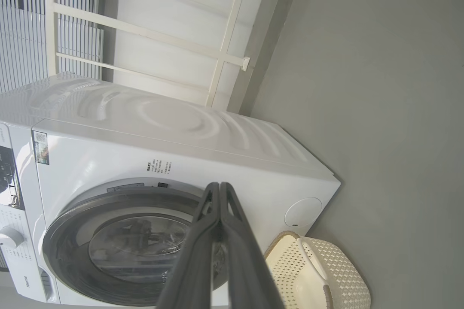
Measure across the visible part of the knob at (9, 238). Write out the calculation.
Physical span ≈ 4.9 cm
Edge pixels: (1, 229), (16, 246)
Apparent span = sqrt((16 - 1)^2 + (246 - 229)^2) = 23 px
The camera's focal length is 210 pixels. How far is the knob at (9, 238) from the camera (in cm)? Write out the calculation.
Depth = focal length * physical span / apparent span = 210 * 4.9 / 23 = 44.7 cm
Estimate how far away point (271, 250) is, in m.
0.52
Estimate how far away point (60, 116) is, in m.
0.40
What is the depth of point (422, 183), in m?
0.36
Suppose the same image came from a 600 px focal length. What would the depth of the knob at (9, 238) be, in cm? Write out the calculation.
Depth = focal length * physical span / apparent span = 600 * 4.9 / 23 = 127.8 cm
